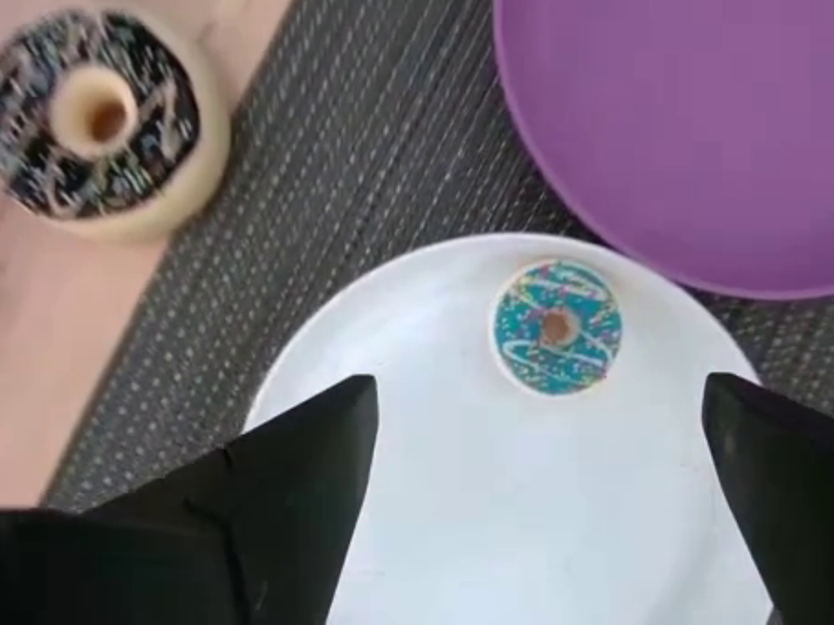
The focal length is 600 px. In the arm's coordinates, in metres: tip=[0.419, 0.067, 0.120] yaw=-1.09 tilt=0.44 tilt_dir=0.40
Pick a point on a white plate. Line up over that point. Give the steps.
White plate: pixel (449, 514)
Going straight down, the gripper lands at: (510, 380)
Error right in the image ≈ -0.022 m
Error up in the image ≈ -0.052 m
Image right, in the arm's axes = (cos(yaw), sin(yaw)) = (cos(-1.09), sin(-1.09)) = (0.462, -0.887)
Image up, in the arm's axes = (-sin(yaw), cos(yaw)) = (0.887, 0.462)
Move = error right × image right + error up × image up = -0.022 × (0.462, -0.887) + (-0.052) × (0.887, 0.462) = (-0.056, -0.005) m
Target = tip + move = (0.419, 0.067) + (-0.056, -0.005) = (0.363, 0.062) m
Length of the move = √((-0.056)² + (-0.005)²) = 0.056 m
Lined up before moving (within 0.02 m)? 0.056 ≥ 0.02, so no
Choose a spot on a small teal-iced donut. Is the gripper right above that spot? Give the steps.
Small teal-iced donut: pixel (556, 325)
Going straight down, the gripper lands at: (510, 380)
Error right in the image ≈ 0.016 m
Error up in the image ≈ 0.019 m
Image right, in the arm's axes = (cos(yaw), sin(yaw)) = (cos(-1.09), sin(-1.09)) = (0.462, -0.887)
Image up, in the arm's axes = (-sin(yaw), cos(yaw)) = (0.887, 0.462)
Move = error right × image right + error up × image up = 0.016 × (0.462, -0.887) + 0.019 × (0.887, 0.462) = (0.024, -0.005) m
Target = tip + move = (0.419, 0.067) + (0.024, -0.005) = (0.443, 0.062) m
Length of the move = √(0.024² + (-0.005)²) = 0.025 m
Lined up (within 0.02 m)? 0.025 ≥ 0.02, so no
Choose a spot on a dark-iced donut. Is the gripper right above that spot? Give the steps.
Dark-iced donut: pixel (85, 116)
Going straight down, the gripper lands at: (510, 380)
Error right in the image ≈ -0.148 m
Error up in the image ≈ 0.091 m
Image right, in the arm's axes = (cos(yaw), sin(yaw)) = (cos(-1.09), sin(-1.09)) = (0.462, -0.887)
Image up, in the arm's axes = (-sin(yaw), cos(yaw)) = (0.887, 0.462)
Move = error right × image right + error up × image up = -0.148 × (0.462, -0.887) + 0.091 × (0.887, 0.462) = (0.012, 0.173) m
Target = tip + move = (0.419, 0.067) + (0.012, 0.173) = (0.431, 0.240) m
Length of the move = √(0.012² + 0.173²) = 0.173 m
Lined up (within 0.02 m)? 0.173 ≥ 0.02, so no
